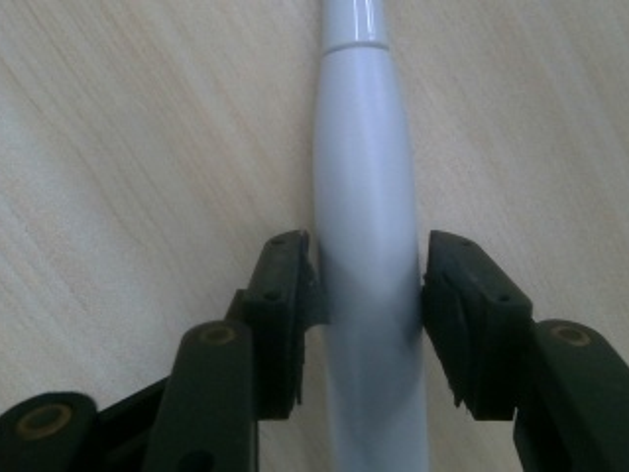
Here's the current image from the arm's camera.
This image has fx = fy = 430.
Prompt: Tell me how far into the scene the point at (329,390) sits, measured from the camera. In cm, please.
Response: 9.7 cm.

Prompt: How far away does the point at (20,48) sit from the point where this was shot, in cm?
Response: 11.3 cm.

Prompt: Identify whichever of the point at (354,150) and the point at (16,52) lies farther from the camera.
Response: The point at (16,52).

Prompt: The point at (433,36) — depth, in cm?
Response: 11.7 cm.

